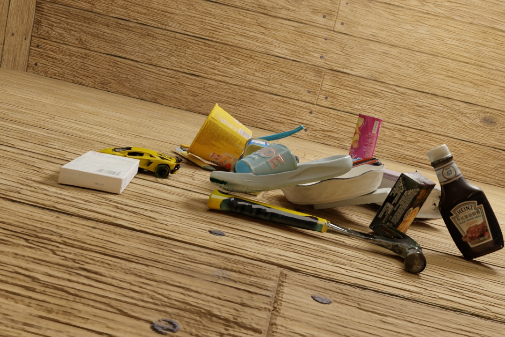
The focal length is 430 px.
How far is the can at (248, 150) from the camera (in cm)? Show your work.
Opposite edges: (258, 138), (248, 194)
Actual size across the view ≈ 11.2 cm
Size in pixels = √((258 - 248)² + (194 - 138)²) = 57 px
Depth = focal length × actual size / size in pixels = 430 × 11.2 / 57 = 84.5 cm
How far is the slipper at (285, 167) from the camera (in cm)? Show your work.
Opposite edges: (212, 183), (349, 155)
Actual size across the view ≈ 23.2 cm
Size in pixels = √((349 - 212)² + (183 - 155)²) = 140 px
Depth = focal length × actual size / size in pixels = 430 × 23.2 / 140 = 71.3 cm
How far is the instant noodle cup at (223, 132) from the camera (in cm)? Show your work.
Opposite edges: (233, 117), (206, 160)
Actual size across the view ≈ 12.1 cm
Size in pixels = √((233 - 206)² + (160 - 117)²) = 51 px
Depth = focal length × actual size / size in pixels = 430 × 12.1 / 51 = 102.0 cm
